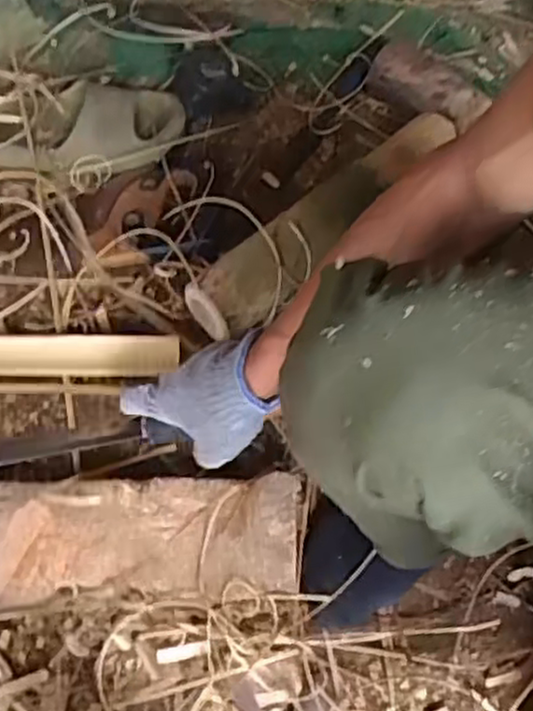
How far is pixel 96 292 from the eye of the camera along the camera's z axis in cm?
77.6

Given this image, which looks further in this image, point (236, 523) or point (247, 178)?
point (247, 178)

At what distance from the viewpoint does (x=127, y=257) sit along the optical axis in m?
0.788

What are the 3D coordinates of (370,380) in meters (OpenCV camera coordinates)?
(0.042, 0.010, 0.300)

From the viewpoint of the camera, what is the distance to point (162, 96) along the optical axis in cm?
85.8

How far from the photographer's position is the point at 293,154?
0.871 metres

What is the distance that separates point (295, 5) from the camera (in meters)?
0.936

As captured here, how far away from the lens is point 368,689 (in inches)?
25.58

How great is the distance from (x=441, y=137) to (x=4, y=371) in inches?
20.64

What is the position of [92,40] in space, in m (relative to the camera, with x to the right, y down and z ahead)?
(-0.208, -0.379, 0.889)

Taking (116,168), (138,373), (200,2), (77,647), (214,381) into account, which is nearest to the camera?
(214,381)

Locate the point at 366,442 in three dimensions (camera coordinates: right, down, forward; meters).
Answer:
(0.041, 0.035, 0.301)

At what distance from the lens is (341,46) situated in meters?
0.907

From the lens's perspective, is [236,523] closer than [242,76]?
Yes

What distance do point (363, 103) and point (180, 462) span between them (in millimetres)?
485

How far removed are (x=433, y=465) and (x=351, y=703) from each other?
0.426 meters

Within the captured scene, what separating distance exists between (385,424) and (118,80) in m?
0.695

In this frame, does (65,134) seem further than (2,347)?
Yes

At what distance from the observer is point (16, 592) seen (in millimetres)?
657

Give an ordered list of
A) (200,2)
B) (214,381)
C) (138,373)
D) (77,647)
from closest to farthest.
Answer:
(214,381)
(77,647)
(138,373)
(200,2)

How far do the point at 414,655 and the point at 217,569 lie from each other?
0.624ft

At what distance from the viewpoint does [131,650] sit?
65.6 cm

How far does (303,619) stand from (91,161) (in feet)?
1.728
